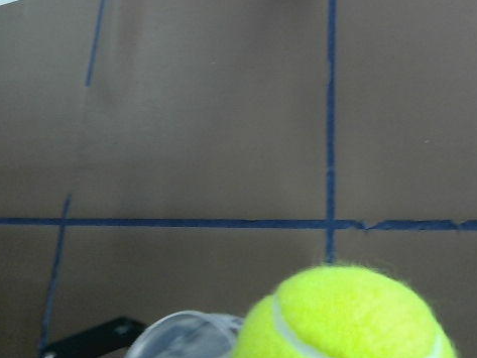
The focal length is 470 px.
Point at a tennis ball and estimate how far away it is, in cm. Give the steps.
Pixel: (334, 322)
Opposite edges: (244, 322), (437, 322)
Apparent size = 437 - 244 = 193 px
True size ≈ 5.6 cm
Depth = focal length * true size / apparent size = 470 * 5.6 / 193 = 13.6 cm
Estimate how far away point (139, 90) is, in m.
0.67
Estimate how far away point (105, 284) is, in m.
0.60
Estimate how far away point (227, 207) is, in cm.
56.0
